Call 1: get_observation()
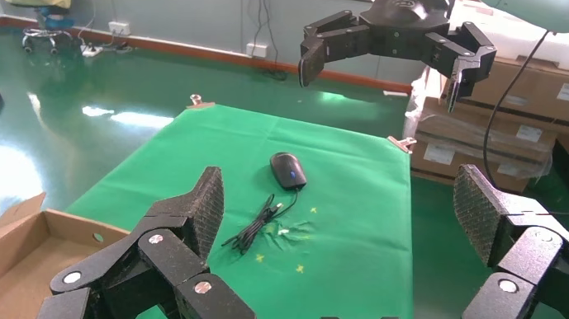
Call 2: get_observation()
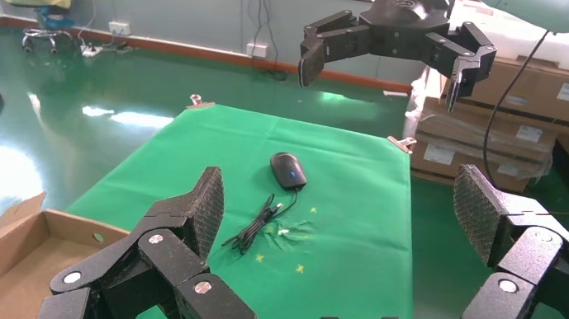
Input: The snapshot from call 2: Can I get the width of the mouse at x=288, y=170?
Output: 5.7 cm.
